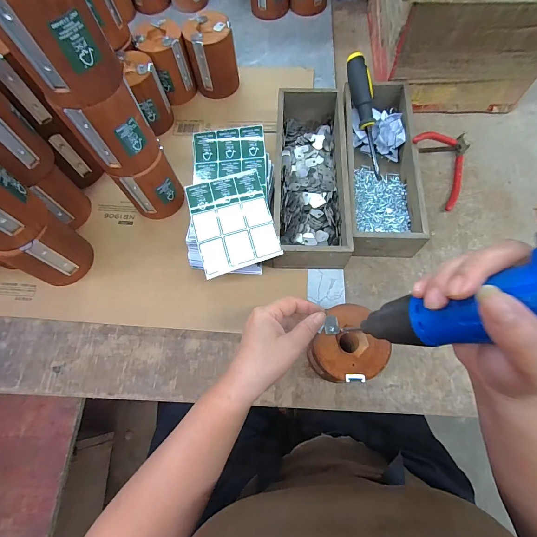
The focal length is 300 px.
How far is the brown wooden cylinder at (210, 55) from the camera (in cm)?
53.3
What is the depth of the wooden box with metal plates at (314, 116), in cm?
45.4
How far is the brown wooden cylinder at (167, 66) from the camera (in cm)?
52.6
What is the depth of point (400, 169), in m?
0.429
